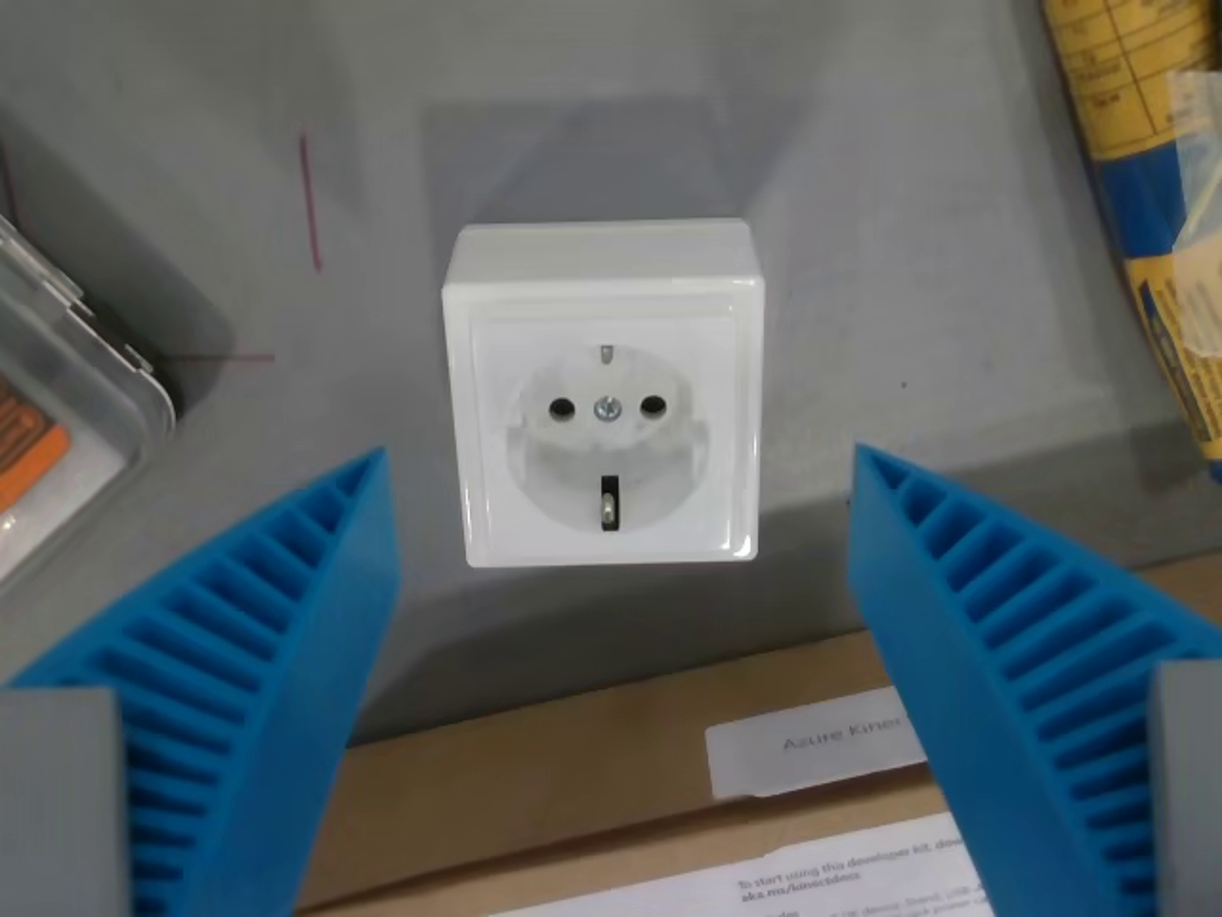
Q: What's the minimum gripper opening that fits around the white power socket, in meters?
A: approximately 0.059 metres
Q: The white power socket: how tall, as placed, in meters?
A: approximately 0.051 metres
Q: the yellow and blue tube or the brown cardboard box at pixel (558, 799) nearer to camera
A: the yellow and blue tube
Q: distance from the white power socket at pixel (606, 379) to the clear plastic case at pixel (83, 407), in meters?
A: approximately 0.113 metres
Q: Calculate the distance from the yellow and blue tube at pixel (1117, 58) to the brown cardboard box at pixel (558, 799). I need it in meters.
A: approximately 0.194 metres
